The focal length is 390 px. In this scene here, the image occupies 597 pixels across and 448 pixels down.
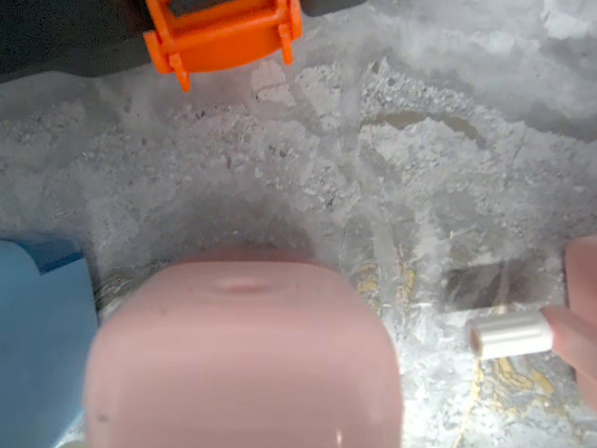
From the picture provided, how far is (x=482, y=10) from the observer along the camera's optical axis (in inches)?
5.06

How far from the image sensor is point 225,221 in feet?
0.43

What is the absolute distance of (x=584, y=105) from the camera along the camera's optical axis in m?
0.13

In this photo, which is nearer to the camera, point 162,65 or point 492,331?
point 162,65

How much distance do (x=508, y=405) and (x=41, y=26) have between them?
17.2 cm

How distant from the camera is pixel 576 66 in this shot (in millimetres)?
131

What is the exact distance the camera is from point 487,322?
0.12 metres

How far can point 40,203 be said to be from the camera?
0.13 metres

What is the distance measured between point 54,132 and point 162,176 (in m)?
0.04

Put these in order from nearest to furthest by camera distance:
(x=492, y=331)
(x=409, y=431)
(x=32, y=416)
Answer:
1. (x=32, y=416)
2. (x=492, y=331)
3. (x=409, y=431)

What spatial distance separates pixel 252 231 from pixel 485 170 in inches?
3.03

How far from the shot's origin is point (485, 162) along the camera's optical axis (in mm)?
133

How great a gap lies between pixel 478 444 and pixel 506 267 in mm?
59

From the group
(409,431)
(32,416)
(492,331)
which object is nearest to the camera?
(32,416)

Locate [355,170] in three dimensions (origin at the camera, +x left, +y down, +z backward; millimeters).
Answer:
(-17, -16, -131)

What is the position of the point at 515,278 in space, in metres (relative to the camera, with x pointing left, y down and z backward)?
(-0.069, 0.017, -0.137)

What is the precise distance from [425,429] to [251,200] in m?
0.10

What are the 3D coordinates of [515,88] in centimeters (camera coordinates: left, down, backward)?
(-6.5, -3.9, -13.1)

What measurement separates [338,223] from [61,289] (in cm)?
9.0

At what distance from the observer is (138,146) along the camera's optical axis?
12.8 centimetres

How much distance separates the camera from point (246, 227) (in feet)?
0.43
